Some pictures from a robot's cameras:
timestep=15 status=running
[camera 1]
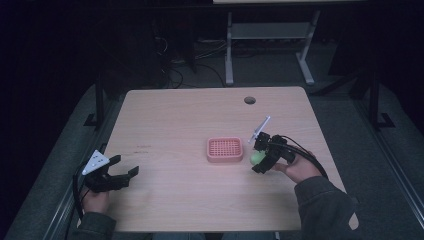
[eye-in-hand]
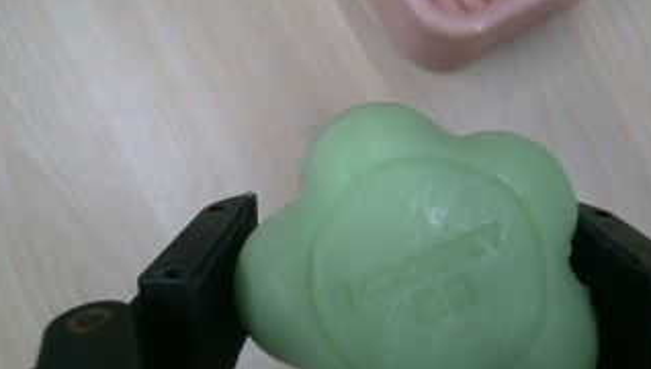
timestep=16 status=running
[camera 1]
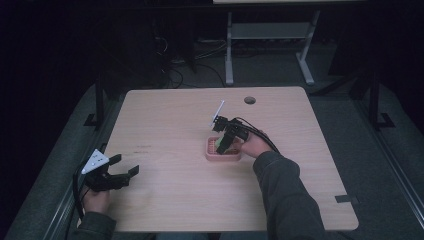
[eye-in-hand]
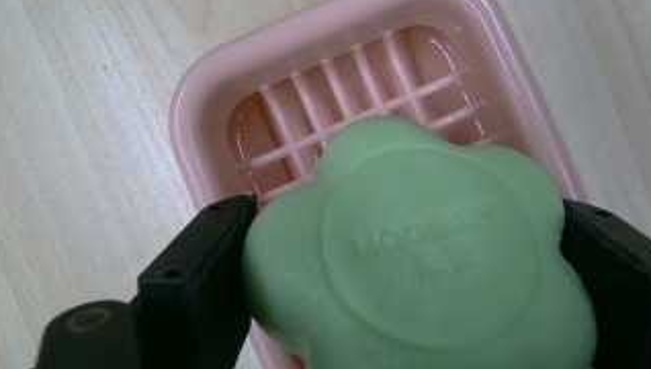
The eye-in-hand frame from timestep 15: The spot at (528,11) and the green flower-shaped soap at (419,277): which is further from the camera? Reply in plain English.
For the spot at (528,11) versus the green flower-shaped soap at (419,277), the deeper object is the spot at (528,11).
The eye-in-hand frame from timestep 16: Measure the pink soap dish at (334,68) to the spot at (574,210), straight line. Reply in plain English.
A string stretched from the pink soap dish at (334,68) to the spot at (574,210) would measure 68 mm.
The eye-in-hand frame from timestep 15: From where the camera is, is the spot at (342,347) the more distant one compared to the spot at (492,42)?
no
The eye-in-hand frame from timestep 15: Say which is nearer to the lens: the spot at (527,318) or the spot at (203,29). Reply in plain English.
In the depth comparison of the spot at (527,318) and the spot at (203,29), the closer one is the spot at (527,318).
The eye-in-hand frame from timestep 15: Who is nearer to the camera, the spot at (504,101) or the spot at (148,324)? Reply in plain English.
Of the spot at (504,101) and the spot at (148,324), the one in front from the camera's view is the spot at (148,324).
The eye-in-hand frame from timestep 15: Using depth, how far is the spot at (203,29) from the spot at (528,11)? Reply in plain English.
A string stretched from the spot at (203,29) to the spot at (528,11) would measure 118 mm.
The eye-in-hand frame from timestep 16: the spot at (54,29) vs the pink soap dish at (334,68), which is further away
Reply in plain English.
Measured from the camera, the farther of the spot at (54,29) and the pink soap dish at (334,68) is the spot at (54,29).
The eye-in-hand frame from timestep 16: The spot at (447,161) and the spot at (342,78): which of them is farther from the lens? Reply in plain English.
Seen from the camera, of the spot at (447,161) and the spot at (342,78) the further one is the spot at (342,78).
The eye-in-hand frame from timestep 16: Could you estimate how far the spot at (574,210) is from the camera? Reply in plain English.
The scene depth at the spot at (574,210) is 82 mm.
